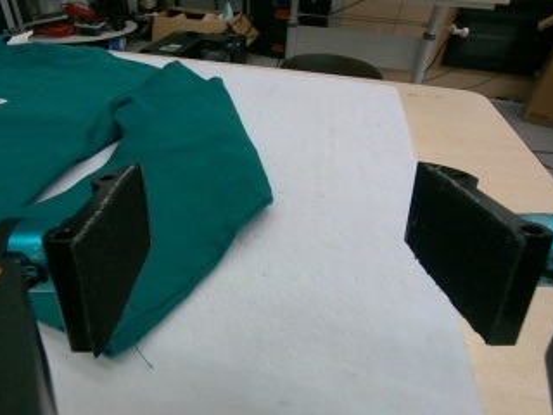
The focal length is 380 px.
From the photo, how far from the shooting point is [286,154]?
0.885ft

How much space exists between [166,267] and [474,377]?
0.131m

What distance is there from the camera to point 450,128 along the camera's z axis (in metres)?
0.331

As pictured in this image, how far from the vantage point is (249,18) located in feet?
6.762

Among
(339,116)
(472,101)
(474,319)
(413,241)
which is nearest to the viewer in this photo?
(474,319)

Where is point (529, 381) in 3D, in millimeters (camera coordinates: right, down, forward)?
(94, 65, 147)

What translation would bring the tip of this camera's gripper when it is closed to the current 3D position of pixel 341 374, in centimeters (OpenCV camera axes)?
(2.3, 5.5, 2.7)

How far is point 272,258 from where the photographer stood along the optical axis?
0.184 m

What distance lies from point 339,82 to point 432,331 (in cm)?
30.5

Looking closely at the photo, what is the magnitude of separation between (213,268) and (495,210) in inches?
4.81

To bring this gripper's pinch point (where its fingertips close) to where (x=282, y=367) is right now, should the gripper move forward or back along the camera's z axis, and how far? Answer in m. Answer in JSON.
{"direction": "forward", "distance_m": 0.026}

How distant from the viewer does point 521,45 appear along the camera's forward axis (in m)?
1.565

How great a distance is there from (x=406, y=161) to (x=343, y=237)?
10.3 cm

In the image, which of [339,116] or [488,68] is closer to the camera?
[339,116]

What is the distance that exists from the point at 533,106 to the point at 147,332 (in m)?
1.820

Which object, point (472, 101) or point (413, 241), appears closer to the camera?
point (413, 241)

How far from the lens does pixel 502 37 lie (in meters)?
1.560

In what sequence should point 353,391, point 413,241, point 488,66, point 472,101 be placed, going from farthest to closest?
point 488,66 → point 472,101 → point 353,391 → point 413,241

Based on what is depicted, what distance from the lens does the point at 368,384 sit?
13.8cm

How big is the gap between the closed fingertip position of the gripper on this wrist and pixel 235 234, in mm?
75

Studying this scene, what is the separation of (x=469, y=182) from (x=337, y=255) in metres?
0.100

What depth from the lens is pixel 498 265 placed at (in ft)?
0.265

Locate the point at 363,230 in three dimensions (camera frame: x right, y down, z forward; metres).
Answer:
(0.047, 0.013, 0.207)

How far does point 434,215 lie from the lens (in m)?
0.102

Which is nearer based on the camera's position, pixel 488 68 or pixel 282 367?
pixel 282 367

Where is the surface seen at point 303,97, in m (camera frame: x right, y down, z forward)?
(0.025, -0.105, 0.362)

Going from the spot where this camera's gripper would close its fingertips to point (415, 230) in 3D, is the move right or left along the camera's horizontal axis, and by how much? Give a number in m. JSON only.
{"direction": "right", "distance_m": 0.040}
